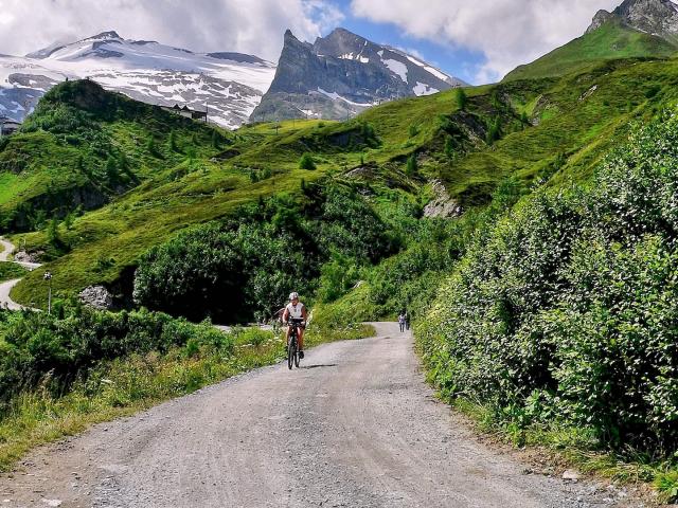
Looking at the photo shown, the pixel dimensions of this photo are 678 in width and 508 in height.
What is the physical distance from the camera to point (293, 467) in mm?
8930

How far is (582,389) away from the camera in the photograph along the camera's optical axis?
8258mm

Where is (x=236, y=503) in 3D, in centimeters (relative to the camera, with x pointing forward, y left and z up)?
(745, 137, -333)

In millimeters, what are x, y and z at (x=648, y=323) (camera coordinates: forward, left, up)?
(7301, -4057, -909)

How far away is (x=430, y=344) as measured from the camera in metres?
21.4

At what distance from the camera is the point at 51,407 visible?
13.6 metres

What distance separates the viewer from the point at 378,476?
8.45 metres

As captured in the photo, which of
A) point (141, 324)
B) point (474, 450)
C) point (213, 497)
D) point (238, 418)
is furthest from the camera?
point (141, 324)

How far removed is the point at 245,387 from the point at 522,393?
8.88m

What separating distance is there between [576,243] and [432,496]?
205 inches

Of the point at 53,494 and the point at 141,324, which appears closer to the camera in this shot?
the point at 53,494

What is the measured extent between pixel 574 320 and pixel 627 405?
139 centimetres

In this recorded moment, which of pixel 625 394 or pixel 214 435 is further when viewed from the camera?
pixel 214 435

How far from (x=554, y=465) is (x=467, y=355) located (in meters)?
4.70

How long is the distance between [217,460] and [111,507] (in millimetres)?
2205

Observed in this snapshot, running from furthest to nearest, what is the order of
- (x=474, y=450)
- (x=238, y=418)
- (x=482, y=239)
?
(x=482, y=239)
(x=238, y=418)
(x=474, y=450)

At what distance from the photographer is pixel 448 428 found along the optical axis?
11727mm

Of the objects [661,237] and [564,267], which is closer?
[661,237]

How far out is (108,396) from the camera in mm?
15250

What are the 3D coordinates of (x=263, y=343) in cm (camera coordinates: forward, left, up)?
(3231, 439, -519)

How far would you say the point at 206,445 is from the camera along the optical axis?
1034 cm

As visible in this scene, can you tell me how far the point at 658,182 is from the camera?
29.7 ft

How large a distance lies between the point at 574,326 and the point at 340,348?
2209 cm
